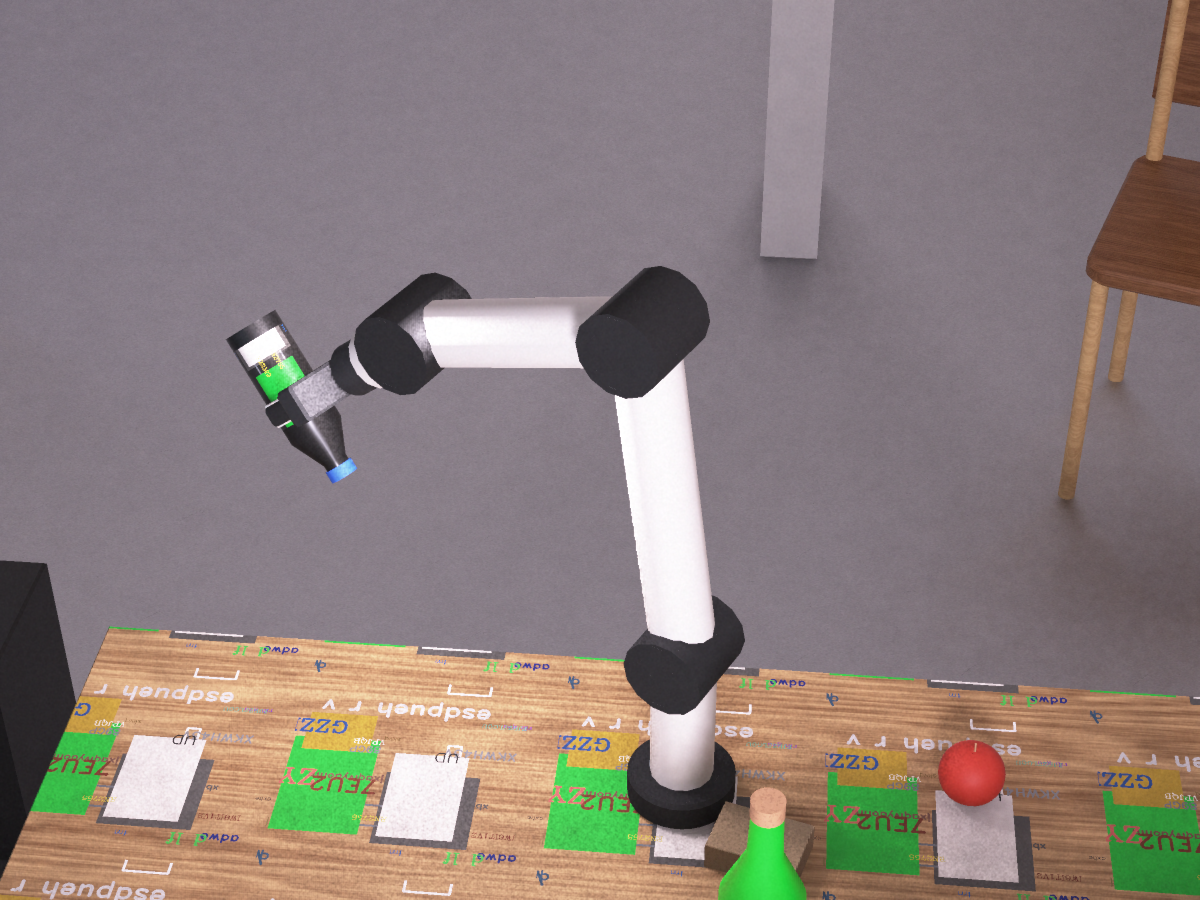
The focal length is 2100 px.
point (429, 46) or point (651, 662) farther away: point (429, 46)
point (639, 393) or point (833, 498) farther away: point (833, 498)
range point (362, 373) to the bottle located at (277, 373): 0.4 ft
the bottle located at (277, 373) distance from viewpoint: 7.0 ft
